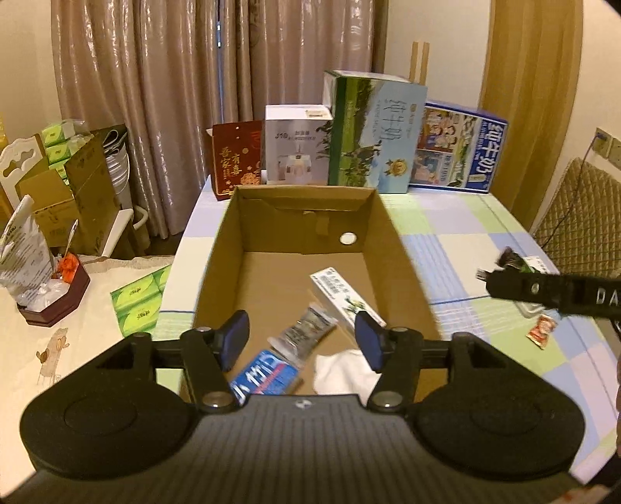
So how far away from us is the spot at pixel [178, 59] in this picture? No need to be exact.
Depth: 1.14 m.
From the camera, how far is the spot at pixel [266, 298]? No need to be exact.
The spot at pixel [266, 298] sits about 0.42 m away.
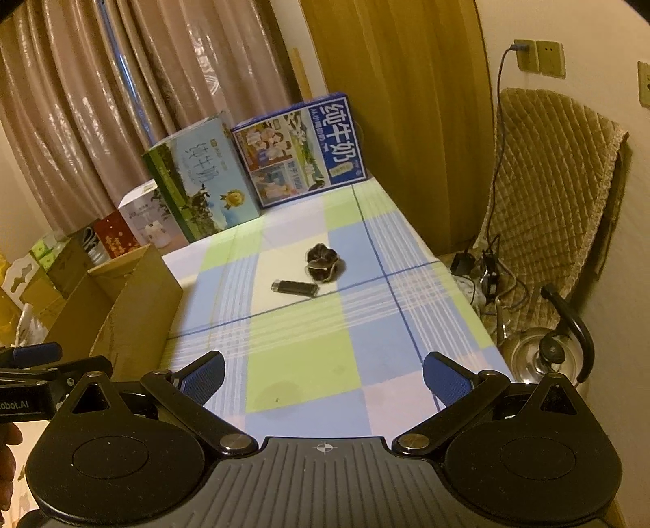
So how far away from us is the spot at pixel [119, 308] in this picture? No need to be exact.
Depth: 0.38 m.
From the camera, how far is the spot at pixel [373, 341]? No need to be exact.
The spot at pixel [373, 341] sits about 0.38 m away.
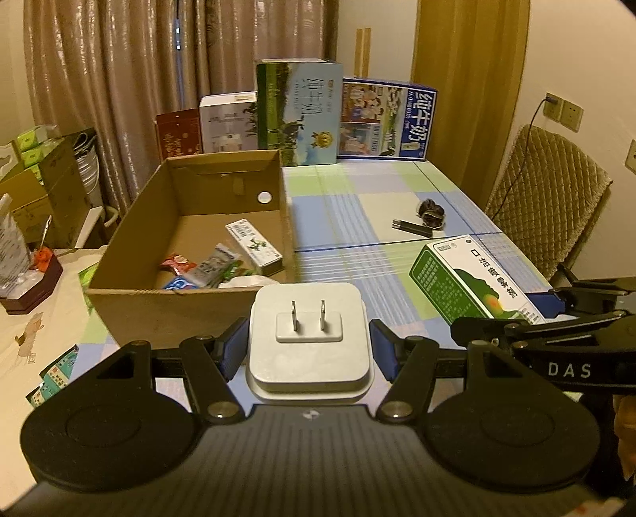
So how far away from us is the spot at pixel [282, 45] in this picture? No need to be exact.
Depth: 1.28 m.
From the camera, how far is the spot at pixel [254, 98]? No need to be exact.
The spot at pixel [254, 98] sits about 0.62 m away.
